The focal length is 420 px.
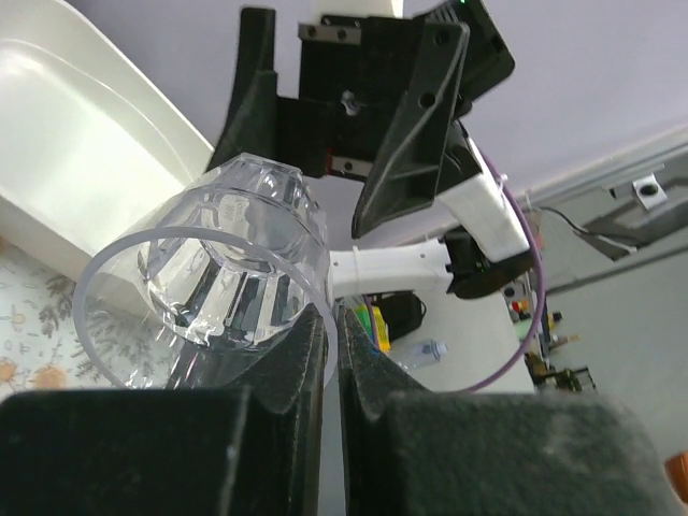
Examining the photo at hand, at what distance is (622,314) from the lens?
3.06m

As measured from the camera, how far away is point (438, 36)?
0.730ft

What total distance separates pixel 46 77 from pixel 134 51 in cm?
19.0

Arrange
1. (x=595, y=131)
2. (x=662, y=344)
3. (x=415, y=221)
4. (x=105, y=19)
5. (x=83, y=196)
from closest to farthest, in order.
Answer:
(x=83, y=196)
(x=105, y=19)
(x=595, y=131)
(x=415, y=221)
(x=662, y=344)

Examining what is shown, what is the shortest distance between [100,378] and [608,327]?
349.2cm

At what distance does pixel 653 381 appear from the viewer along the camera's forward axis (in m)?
2.84

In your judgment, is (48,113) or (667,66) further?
(667,66)

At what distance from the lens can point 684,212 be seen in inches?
28.61

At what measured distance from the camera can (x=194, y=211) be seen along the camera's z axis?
0.12 meters

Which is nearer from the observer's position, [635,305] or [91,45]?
[91,45]

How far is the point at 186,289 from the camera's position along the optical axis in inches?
6.36

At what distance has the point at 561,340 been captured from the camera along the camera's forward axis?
10.426 ft

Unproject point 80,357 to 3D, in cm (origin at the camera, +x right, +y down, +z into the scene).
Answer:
(-25.4, 9.5, 41.5)

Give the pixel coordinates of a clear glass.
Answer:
(215, 280)

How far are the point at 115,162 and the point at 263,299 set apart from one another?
0.47 m

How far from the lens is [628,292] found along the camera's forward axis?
3090 millimetres

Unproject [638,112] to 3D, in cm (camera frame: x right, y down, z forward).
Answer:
(51.7, -25.6, 71.2)

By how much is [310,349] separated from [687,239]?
3.94 meters
